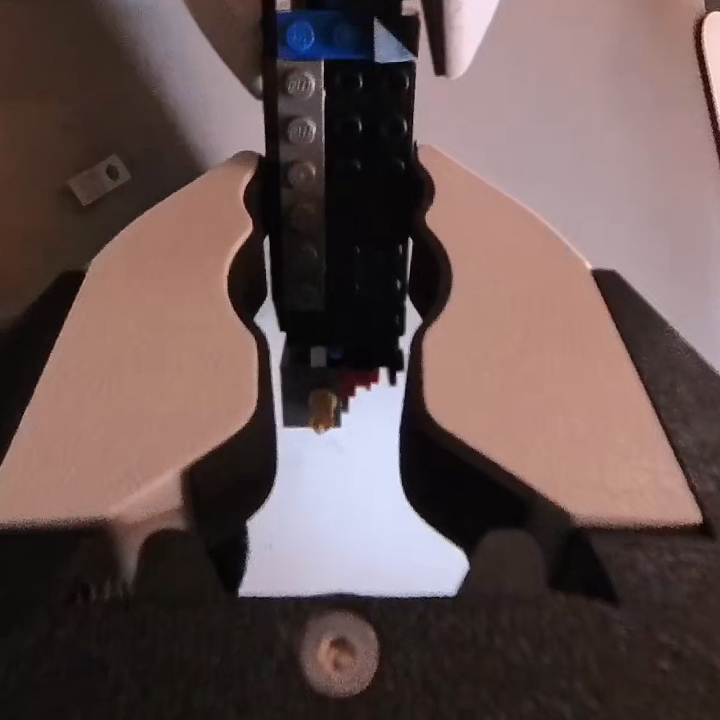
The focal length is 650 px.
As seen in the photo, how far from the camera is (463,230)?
0.101 m

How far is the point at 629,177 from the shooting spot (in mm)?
313

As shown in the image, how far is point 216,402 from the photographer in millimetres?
77

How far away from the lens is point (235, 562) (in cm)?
19.5

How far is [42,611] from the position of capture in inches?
2.44

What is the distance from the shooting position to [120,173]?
16.8 cm

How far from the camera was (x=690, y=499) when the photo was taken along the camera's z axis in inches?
2.79

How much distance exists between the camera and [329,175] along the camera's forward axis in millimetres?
113
